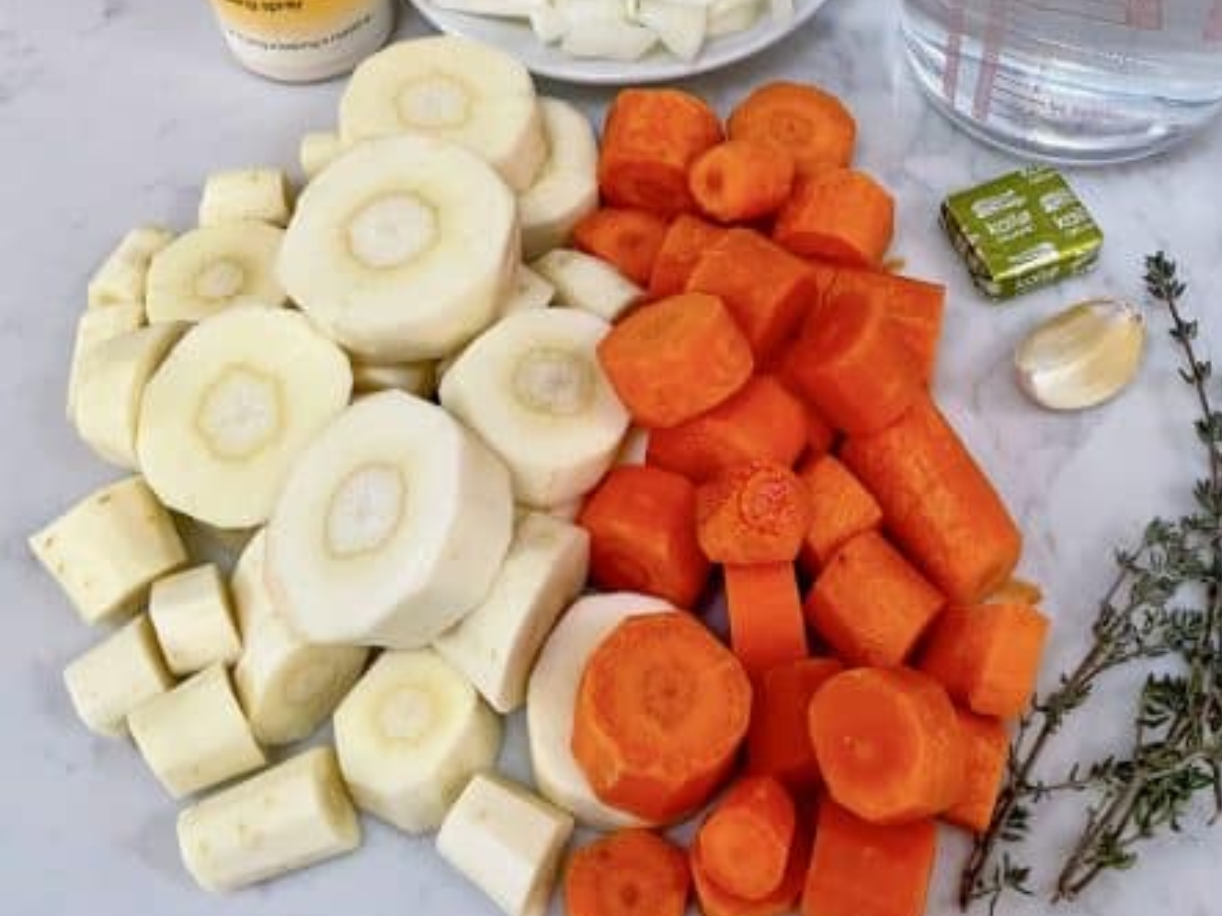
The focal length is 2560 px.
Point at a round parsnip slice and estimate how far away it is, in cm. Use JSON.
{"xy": [387, 525], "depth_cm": 47.5}
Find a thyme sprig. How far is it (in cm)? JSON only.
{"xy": [1182, 641], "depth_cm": 48.6}
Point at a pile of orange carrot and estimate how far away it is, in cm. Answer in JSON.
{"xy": [782, 544], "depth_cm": 48.6}
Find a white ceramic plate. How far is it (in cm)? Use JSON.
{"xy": [657, 64], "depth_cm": 57.6}
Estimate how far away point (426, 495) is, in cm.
47.7
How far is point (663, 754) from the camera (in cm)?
46.1
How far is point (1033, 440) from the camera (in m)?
0.530
